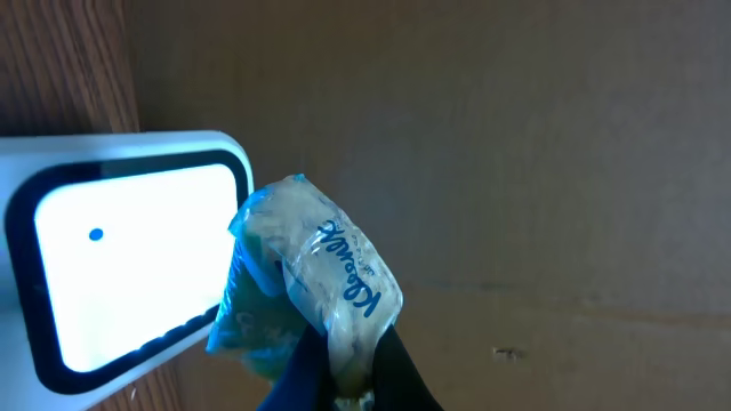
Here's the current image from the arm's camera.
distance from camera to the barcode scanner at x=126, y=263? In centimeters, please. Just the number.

12.5

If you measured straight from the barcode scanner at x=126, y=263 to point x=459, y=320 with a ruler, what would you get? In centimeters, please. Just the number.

18.8

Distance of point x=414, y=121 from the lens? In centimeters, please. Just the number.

21.2

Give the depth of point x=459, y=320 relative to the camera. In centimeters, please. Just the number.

23.5

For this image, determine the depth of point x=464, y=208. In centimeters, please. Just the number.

21.8

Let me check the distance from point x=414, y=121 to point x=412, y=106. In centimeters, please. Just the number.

0.8

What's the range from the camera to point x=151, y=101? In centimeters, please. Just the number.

22.7

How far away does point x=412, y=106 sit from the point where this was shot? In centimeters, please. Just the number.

21.0

